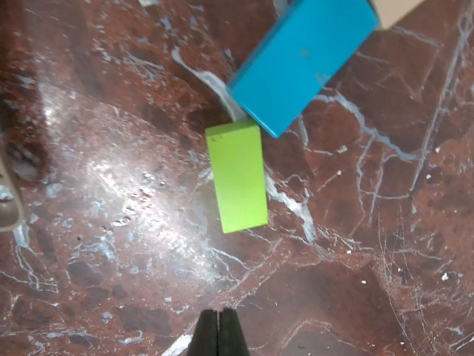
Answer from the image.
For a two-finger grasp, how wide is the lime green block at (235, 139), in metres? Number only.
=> 0.024
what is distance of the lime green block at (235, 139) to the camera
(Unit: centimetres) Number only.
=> 12.1
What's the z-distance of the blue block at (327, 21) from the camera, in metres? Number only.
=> 0.106
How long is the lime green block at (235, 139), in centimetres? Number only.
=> 5.1
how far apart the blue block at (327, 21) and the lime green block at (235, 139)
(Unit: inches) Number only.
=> 2.2
